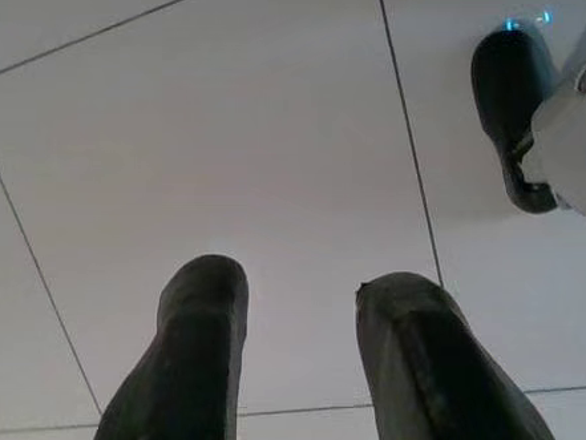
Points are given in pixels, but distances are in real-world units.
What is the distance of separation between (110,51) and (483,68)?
43.1 centimetres

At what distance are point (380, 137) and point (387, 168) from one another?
37mm

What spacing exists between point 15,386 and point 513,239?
803 millimetres

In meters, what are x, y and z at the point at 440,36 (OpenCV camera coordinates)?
(0.155, -0.195, 0.585)

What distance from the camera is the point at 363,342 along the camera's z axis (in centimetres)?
9.7

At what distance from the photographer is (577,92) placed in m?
0.310

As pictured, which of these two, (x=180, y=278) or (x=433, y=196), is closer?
(x=180, y=278)

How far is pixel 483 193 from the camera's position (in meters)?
0.628

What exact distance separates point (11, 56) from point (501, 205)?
2.088 feet

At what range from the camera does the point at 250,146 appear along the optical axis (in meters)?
0.657

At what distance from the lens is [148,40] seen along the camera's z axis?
2.081 feet

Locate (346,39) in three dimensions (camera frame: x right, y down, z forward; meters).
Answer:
(0.057, -0.198, 0.598)

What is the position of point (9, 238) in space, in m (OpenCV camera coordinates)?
(-0.429, 0.028, 0.772)

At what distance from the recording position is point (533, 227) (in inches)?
24.79

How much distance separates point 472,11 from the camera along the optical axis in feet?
1.880

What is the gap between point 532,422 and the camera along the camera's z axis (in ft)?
0.211

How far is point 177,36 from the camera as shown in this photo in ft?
2.056

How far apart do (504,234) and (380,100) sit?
0.212 metres

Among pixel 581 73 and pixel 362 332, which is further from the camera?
pixel 581 73

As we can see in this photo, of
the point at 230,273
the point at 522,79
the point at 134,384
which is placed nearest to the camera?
the point at 134,384

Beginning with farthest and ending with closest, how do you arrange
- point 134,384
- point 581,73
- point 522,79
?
point 522,79 > point 581,73 > point 134,384

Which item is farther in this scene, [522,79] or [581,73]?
[522,79]

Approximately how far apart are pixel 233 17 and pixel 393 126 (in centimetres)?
22.0
